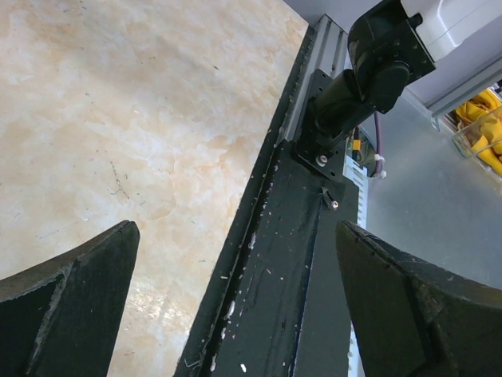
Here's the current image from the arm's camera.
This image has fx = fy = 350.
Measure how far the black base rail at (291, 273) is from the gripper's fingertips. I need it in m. 0.168 meters.
